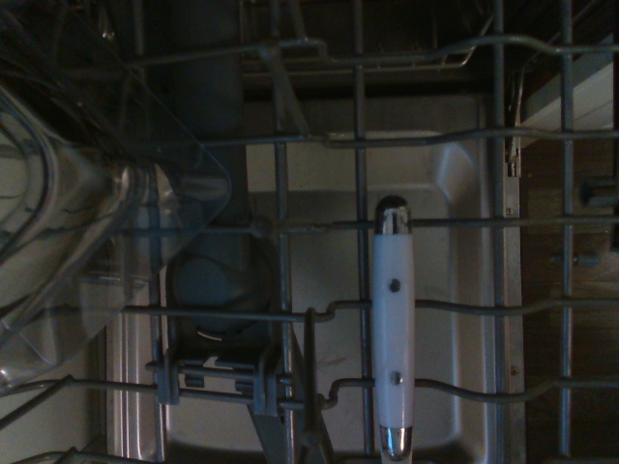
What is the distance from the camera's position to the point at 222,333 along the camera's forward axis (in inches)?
8.68

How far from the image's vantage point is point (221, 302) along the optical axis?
0.213 m

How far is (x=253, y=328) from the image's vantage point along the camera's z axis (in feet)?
0.720

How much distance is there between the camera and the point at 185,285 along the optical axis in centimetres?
21.4
